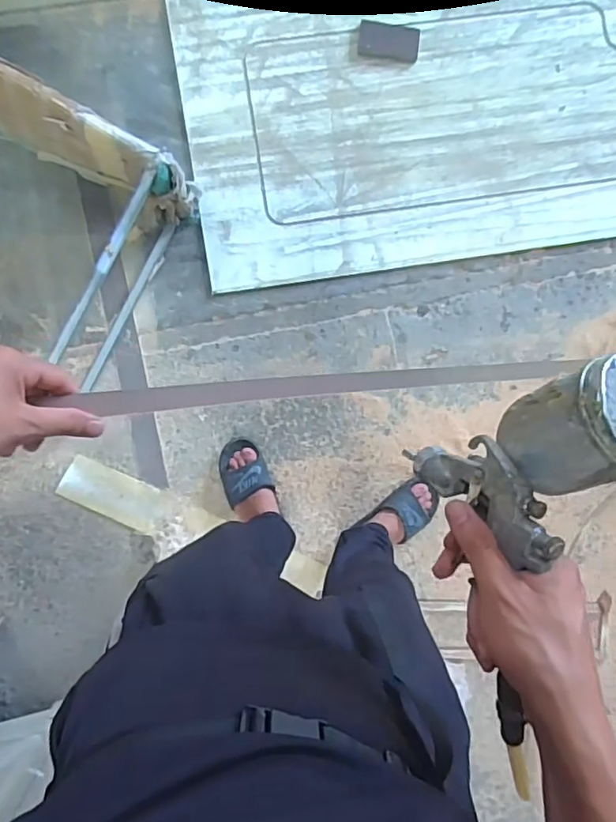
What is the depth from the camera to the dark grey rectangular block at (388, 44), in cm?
131.4
